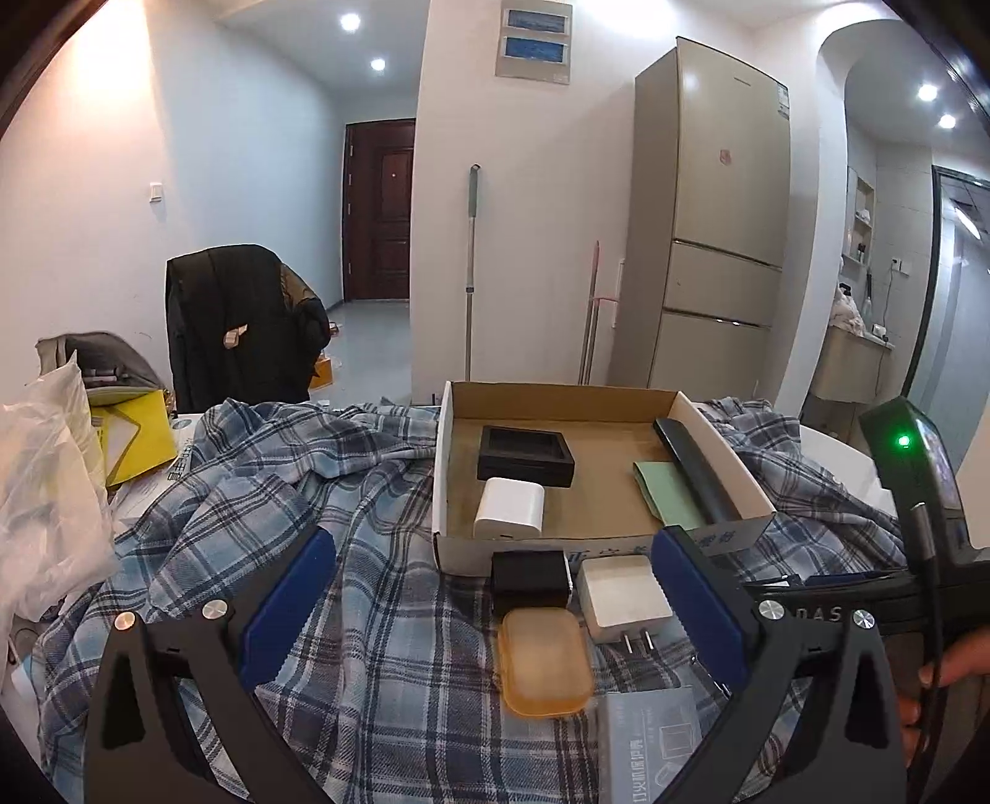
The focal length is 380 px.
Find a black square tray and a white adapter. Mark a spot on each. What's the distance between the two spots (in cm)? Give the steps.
Black square tray: pixel (525, 455), depth ≈ 26.8 cm
White adapter: pixel (508, 508), depth ≈ 23.2 cm
Offset across the image ≈ 3.3 cm
Depth offset = 26.8 − 23.2 = 3.6 cm
Total distance = √(offset across the image² + depth offset²) = √(3.3² + 3.6²) = 4.9 cm
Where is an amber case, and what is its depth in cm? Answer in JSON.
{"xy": [544, 662], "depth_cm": 14.8}
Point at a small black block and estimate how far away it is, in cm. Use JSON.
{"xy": [528, 581], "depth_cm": 18.3}
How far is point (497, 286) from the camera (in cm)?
157.2
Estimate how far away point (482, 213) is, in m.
1.427
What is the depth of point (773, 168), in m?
0.875
